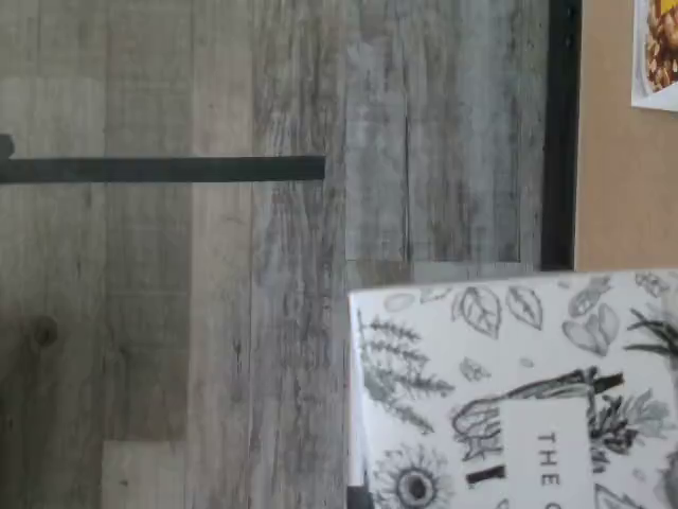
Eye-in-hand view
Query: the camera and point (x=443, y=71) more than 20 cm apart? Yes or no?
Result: Yes
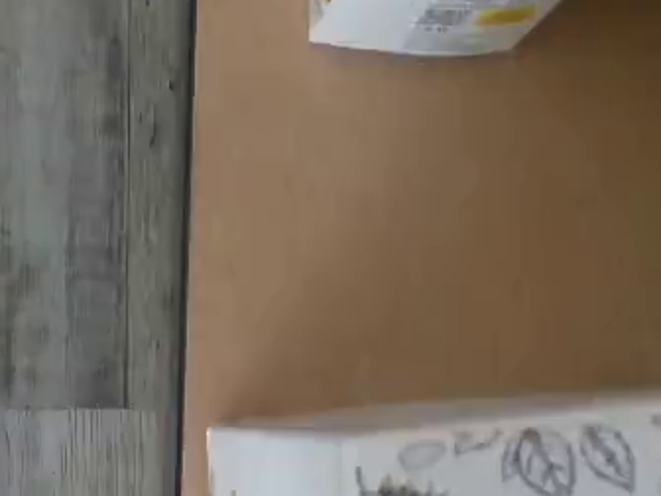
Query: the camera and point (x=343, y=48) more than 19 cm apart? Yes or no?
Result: Yes
